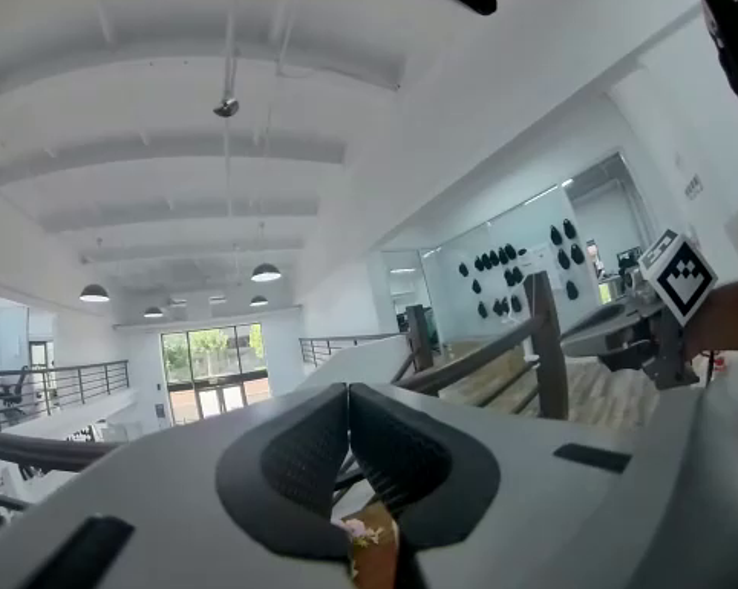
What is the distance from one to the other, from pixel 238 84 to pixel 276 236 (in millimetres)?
3732

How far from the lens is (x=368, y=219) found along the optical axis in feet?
9.625

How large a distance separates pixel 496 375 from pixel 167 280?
755.0cm

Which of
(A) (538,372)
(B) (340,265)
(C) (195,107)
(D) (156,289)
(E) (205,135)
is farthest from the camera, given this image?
(D) (156,289)

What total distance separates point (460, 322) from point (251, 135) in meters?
4.471

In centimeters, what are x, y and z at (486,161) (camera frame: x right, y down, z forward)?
(89.0, -96.0, 147.3)

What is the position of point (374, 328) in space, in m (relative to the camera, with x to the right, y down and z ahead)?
(0.088, 0.534, 3.658)

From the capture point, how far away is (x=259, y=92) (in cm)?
174.3

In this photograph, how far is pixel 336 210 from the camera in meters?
3.749

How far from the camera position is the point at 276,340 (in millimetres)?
6508

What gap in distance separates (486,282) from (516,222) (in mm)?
1067

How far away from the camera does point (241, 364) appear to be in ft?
20.313

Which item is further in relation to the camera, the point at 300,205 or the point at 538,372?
the point at 300,205

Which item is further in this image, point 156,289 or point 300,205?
point 156,289

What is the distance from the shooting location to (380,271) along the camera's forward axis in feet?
12.115

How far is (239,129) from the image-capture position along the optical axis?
2155 millimetres

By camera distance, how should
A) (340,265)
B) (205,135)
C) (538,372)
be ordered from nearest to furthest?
(538,372), (205,135), (340,265)

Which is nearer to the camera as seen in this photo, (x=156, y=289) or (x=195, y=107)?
(x=195, y=107)

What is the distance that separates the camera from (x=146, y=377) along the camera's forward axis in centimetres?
500.7

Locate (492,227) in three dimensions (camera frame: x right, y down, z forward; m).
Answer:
(1.990, -1.040, 3.425)

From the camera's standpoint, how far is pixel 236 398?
19.482ft

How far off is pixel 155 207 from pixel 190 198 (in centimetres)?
70.5

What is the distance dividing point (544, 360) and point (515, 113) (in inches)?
61.89
